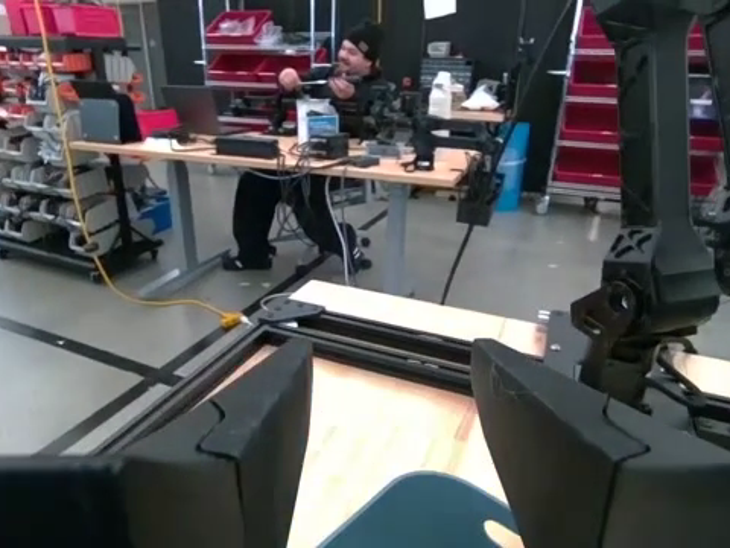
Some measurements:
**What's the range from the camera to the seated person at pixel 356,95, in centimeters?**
Its depth is about 213.9 cm.

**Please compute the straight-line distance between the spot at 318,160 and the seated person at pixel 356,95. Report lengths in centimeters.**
~41.3 cm

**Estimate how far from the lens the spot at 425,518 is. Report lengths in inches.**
11.8 in or so.

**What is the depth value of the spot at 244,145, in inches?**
Depth: 79.8 in.

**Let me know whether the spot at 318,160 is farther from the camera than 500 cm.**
no

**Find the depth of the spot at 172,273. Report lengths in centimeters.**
269.3 cm, roughly.

